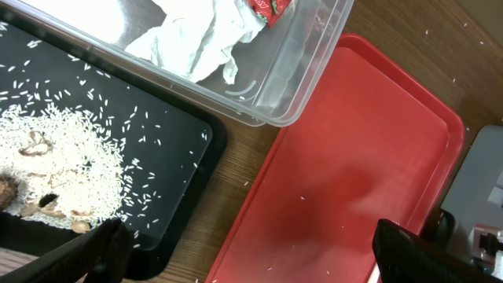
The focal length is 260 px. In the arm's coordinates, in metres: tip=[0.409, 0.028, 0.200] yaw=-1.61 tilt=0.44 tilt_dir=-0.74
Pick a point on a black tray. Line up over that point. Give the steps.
Black tray: pixel (32, 238)
Going straight down, the gripper lands at: (198, 149)
Gap right in the picture ≈ -0.165 m
Gap up in the picture ≈ -0.082 m
Picture right, in the arm's axes = (cos(yaw), sin(yaw)) = (cos(-1.61), sin(-1.61)) = (-0.039, -0.999)
Picture up, in the arm's axes = (-sin(yaw), cos(yaw)) = (0.999, -0.039)
Move = gap right × picture right + gap up × picture up = -0.165 × (-0.039, -0.999) + (-0.082) × (0.999, -0.039) = (-0.075, 0.168) m
Goal = tip + move = (0.409, 0.028) + (-0.075, 0.168) = (0.334, 0.196) m
Length of the move = √((-0.075)² + 0.168²) = 0.184 m
Already lined up (within 0.02 m)? 0.184 ≥ 0.02, so no
